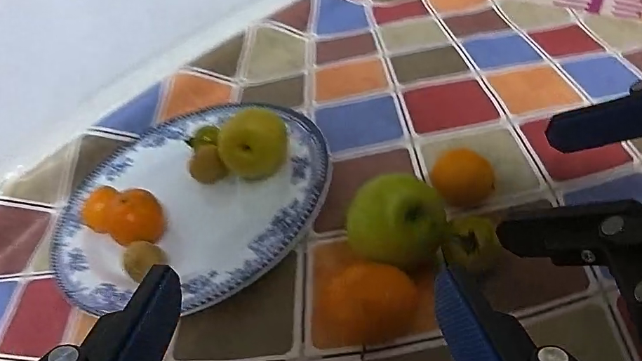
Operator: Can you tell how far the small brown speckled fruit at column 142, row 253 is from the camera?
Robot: 24.3 cm
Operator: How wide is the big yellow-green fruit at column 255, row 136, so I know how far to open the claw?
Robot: 4.8 cm
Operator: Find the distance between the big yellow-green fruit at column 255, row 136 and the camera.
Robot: 28.6 cm
